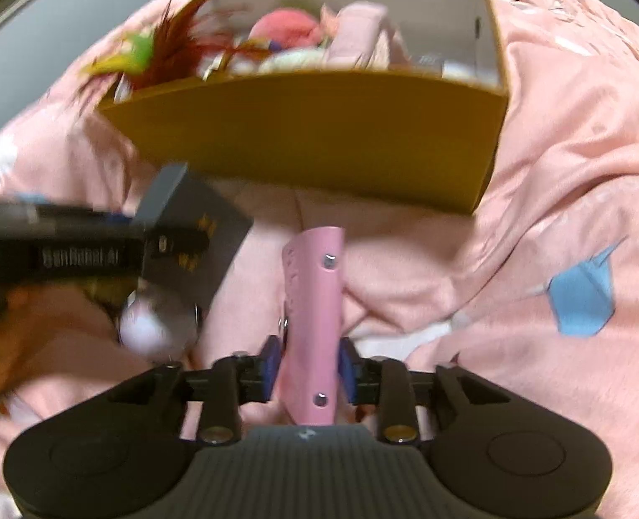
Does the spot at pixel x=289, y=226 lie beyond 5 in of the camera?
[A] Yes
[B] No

[A] Yes

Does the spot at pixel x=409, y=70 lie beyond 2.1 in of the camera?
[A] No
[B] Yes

[B] Yes

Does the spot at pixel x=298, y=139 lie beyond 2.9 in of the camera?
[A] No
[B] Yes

[B] Yes

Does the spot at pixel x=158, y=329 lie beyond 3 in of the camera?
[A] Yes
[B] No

[A] Yes

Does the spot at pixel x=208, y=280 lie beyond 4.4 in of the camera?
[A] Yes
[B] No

[A] Yes

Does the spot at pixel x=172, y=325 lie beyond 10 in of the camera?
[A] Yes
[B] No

[B] No

